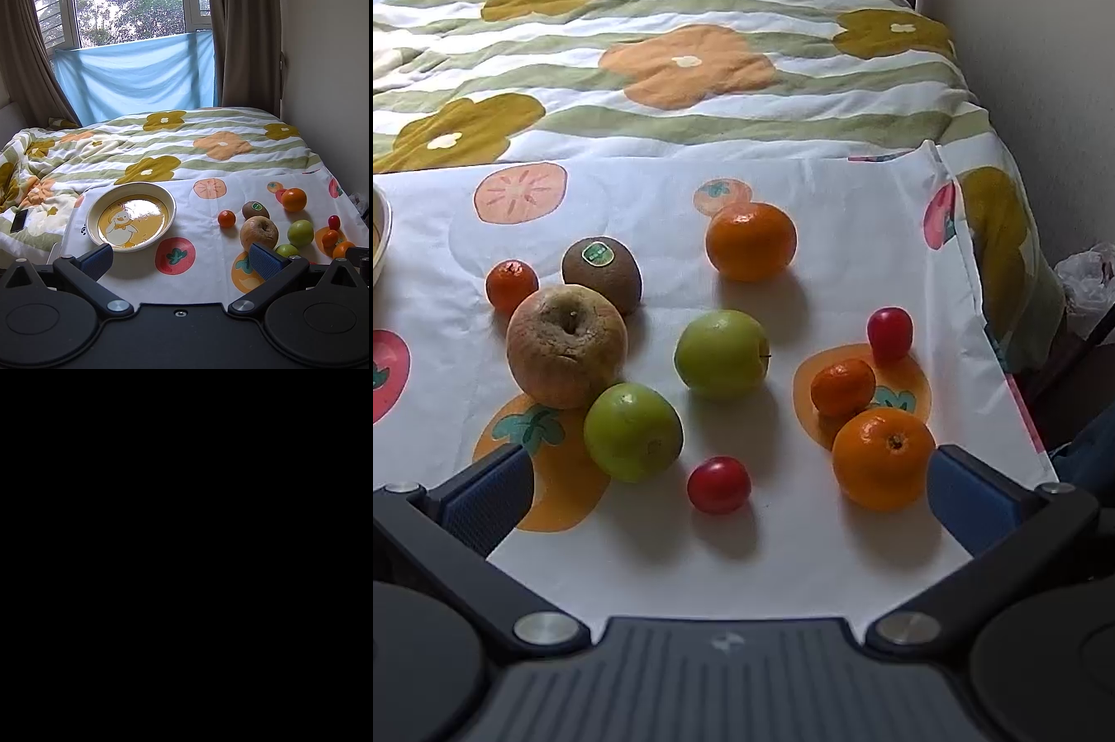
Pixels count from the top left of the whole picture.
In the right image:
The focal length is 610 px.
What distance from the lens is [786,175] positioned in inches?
19.75

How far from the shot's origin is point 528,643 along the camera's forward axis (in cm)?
5.7

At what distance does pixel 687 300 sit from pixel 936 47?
2.796 feet

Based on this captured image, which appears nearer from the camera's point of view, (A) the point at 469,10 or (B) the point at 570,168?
(B) the point at 570,168

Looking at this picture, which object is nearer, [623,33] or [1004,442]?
[1004,442]

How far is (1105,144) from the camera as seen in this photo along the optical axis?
2.622 feet

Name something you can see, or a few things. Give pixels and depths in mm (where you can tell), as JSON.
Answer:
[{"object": "kiwi", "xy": [602, 270], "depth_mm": 388}, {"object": "bed", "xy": [635, 45], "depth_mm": 955}, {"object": "white cloth", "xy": [453, 458]}, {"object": "plate", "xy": [374, 226]}, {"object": "green apple", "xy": [633, 430], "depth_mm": 315}, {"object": "large brownish apple", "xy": [566, 346], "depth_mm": 327}]

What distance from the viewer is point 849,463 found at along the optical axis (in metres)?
0.33

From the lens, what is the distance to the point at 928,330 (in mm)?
413

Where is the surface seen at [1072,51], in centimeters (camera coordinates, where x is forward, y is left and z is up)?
(82.7, -56.0, 51.8)

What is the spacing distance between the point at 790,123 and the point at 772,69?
0.527 feet

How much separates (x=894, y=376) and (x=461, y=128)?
2.483 ft

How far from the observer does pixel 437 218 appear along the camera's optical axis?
0.46m

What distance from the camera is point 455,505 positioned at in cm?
9.8

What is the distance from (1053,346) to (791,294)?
594 mm

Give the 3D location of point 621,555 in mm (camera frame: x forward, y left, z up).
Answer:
(323, 66, -101)

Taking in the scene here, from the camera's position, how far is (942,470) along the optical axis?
0.410 feet

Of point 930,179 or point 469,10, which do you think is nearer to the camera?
point 930,179
